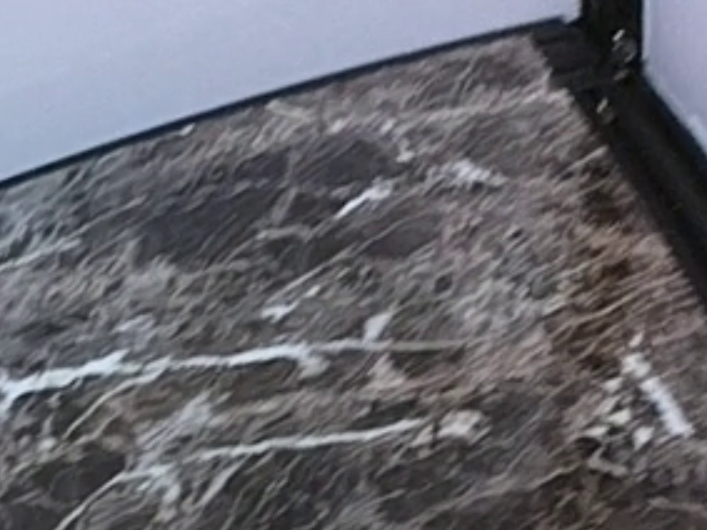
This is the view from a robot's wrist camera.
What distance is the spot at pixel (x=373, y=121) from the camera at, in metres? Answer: 0.420
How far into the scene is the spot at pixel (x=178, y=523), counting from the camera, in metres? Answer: 0.287
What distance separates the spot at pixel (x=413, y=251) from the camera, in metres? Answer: 0.357
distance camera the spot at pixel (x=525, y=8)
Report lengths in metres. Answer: 0.481
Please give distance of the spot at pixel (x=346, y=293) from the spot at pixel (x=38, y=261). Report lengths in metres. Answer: 0.157
